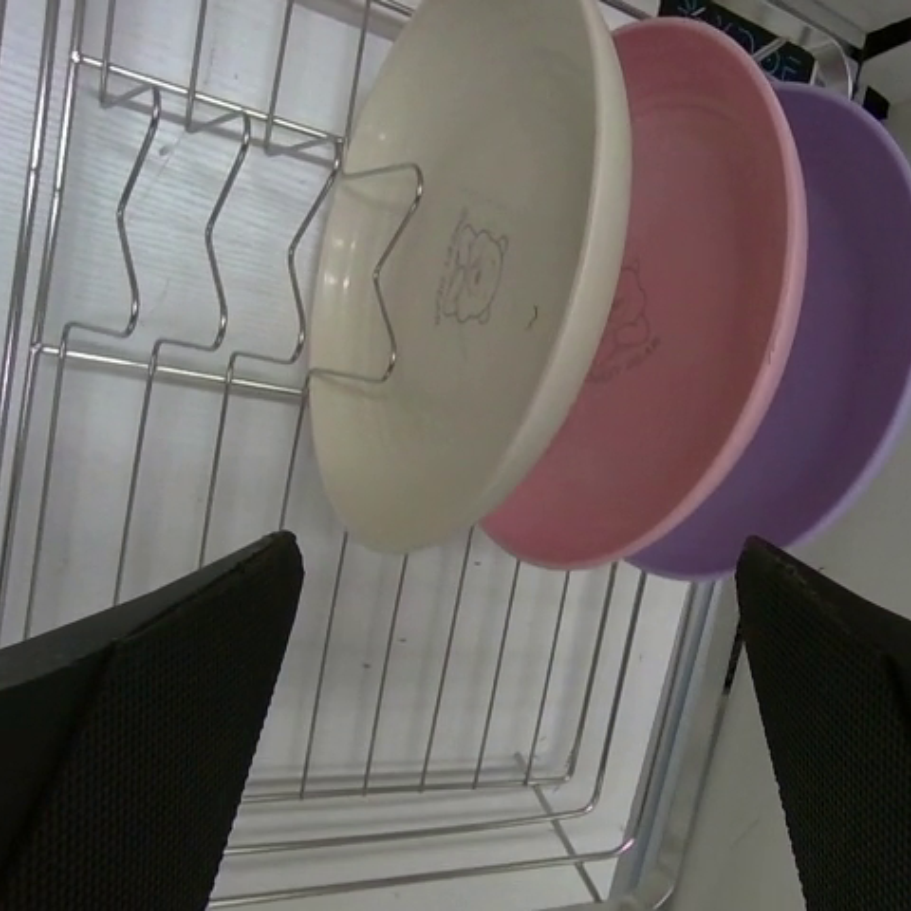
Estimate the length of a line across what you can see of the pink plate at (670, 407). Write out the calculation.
Actual span ≈ 16.3 cm
Edge pixels: (604, 560), (741, 48)
Span in the image = √((741 - 604)² + (560 - 48)²) = 530 px
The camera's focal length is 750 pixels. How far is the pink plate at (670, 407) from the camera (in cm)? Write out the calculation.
Distance = focal length · actual span / span in the image = 750 · 16.3 / 530 = 23.1 cm
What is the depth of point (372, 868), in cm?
40.8
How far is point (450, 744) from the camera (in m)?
0.414
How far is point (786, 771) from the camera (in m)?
0.117
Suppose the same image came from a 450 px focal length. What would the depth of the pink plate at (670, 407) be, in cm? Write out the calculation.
Distance = focal length · actual span / span in the image = 450 · 16.3 / 530 = 13.8 cm
